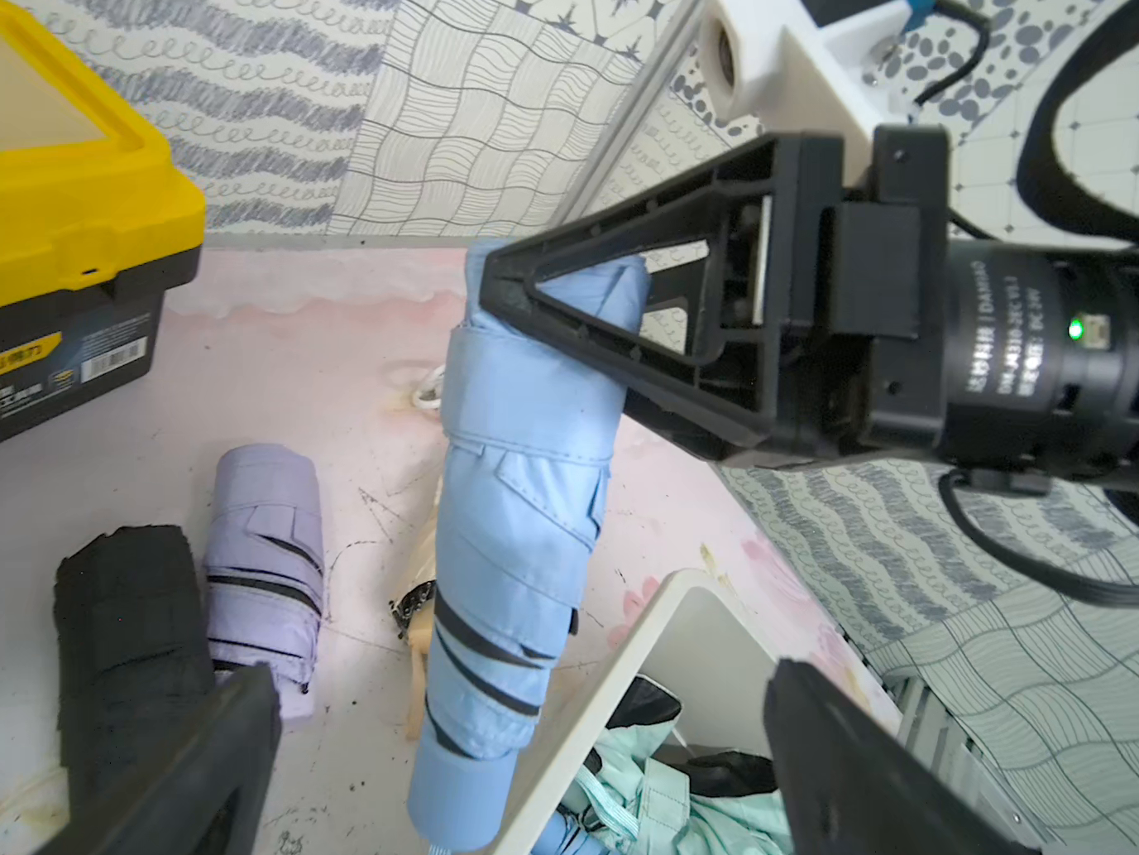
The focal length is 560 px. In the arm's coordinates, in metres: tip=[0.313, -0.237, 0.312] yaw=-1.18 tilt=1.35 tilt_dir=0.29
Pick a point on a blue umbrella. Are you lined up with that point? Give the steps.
Blue umbrella: at (515, 517)
Where the gripper would land if it went straight down: below the picture
Offset right in the picture ≈ 0.008 m
Offset up in the picture ≈ 0.054 m
Picture right, in the arm's axes = (cos(yaw), sin(yaw)) = (cos(-1.18), sin(-1.18)) = (0.381, -0.925)
Picture up, in the arm's axes = (-sin(yaw), cos(yaw)) = (0.925, 0.381)
Move = offset right * picture right + offset up * picture up = 0.008 * (0.381, -0.925) + 0.054 * (0.925, 0.381) = (0.053, 0.013) m
Goal = tip + move = (0.313, -0.237) + (0.053, 0.013) = (0.366, -0.224) m
Distance to move = sqrt(0.053^2 + 0.013^2) = 0.055 m
Lined up (within 0.02 m)? 0.055 >= 0.02, so no
